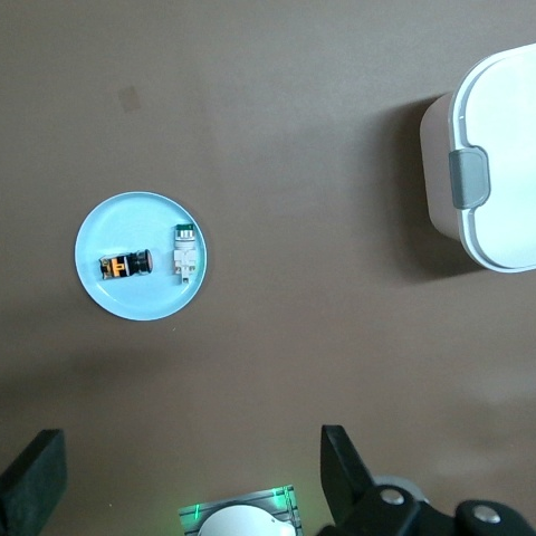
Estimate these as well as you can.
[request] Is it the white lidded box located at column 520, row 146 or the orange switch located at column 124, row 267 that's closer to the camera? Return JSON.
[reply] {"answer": "white lidded box"}
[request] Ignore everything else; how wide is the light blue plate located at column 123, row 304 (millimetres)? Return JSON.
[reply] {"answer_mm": 186}
